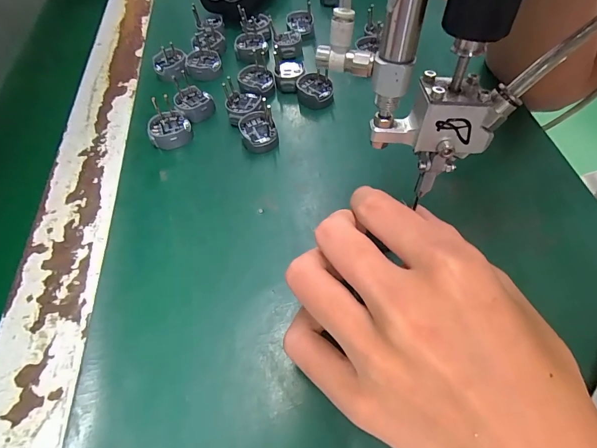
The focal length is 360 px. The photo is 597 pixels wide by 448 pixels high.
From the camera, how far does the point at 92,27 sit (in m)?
1.05

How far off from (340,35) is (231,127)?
15.2 centimetres

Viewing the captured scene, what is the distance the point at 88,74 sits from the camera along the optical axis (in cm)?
30.9

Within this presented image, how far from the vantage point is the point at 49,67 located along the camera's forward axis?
100.9 cm

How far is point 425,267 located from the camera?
119mm

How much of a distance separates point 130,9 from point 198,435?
0.40m

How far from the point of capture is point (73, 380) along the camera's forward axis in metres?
0.18

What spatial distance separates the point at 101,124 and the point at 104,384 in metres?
0.19

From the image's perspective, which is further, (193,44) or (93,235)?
(193,44)

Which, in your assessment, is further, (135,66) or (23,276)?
(135,66)

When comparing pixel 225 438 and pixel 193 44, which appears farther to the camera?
pixel 193 44

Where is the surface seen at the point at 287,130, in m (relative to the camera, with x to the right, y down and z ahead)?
(-0.007, -0.069, 0.256)

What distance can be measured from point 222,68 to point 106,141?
11.0 centimetres

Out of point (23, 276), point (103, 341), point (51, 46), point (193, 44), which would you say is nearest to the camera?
point (103, 341)

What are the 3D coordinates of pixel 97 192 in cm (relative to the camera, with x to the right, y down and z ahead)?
(-13.1, -2.2, 23.8)

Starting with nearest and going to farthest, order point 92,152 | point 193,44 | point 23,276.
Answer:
point 23,276 < point 92,152 < point 193,44

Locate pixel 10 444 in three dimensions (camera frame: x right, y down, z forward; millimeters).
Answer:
(-124, 95, 166)

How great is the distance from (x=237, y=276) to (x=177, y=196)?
0.07 m

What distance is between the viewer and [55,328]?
0.19 m

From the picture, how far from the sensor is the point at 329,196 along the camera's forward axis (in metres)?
0.22

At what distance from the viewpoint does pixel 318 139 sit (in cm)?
24.9

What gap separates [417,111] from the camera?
147 mm
